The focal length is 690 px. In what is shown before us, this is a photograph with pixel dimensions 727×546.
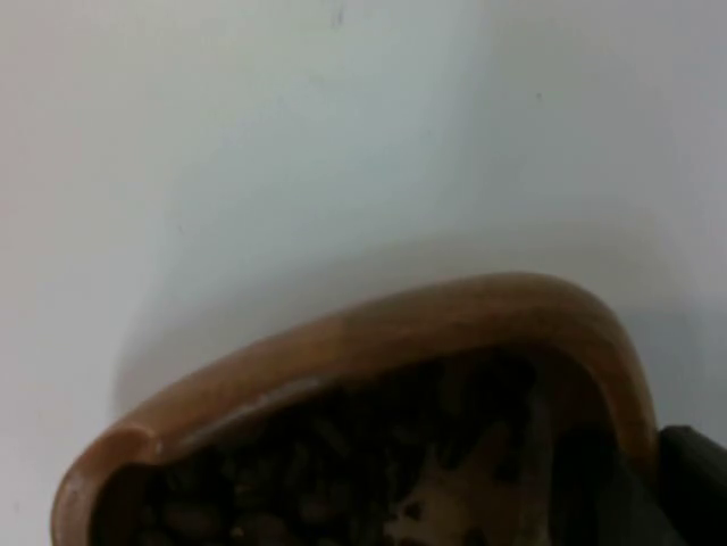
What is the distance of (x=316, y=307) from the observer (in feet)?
0.442

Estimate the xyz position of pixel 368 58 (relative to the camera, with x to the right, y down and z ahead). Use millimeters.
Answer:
(1, -44, 131)

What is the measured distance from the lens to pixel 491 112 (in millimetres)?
131

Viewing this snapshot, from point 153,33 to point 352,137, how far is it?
1.64 inches

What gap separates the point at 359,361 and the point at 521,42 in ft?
0.220

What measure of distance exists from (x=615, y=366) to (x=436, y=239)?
0.040 metres

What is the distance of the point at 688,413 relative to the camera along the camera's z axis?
0.444 ft

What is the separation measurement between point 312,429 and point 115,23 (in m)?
0.085

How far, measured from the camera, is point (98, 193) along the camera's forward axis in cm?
13.3

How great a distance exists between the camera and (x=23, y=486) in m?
0.139

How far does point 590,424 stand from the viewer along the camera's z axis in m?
0.118

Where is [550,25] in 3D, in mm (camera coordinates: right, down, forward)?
(35, -50, 130)

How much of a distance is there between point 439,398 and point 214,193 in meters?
0.058

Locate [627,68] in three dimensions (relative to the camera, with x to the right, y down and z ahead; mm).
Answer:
(49, -42, 130)

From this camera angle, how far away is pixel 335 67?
0.131 metres

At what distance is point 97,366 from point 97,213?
30 mm

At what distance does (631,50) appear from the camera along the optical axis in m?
0.130

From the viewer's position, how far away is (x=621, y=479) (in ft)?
0.319
